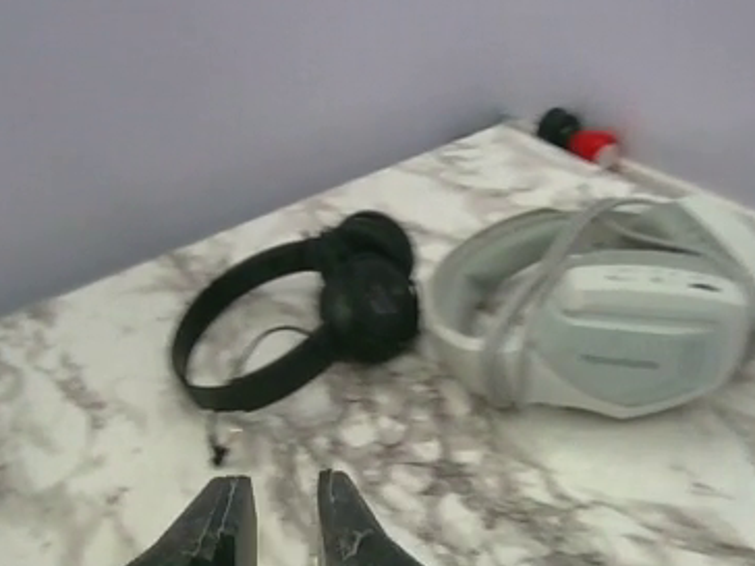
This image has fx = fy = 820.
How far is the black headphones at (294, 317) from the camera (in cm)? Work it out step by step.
True size ≈ 17.4 cm
Opposite edges: (172, 368), (410, 270)
Size in pixels = √((410 - 172)² + (368 - 270)²) = 257 px
Depth = focal length · true size / size in pixels = 820 · 17.4 / 257 = 55.5 cm
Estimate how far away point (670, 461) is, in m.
0.446
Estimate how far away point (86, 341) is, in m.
0.620
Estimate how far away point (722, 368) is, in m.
0.425
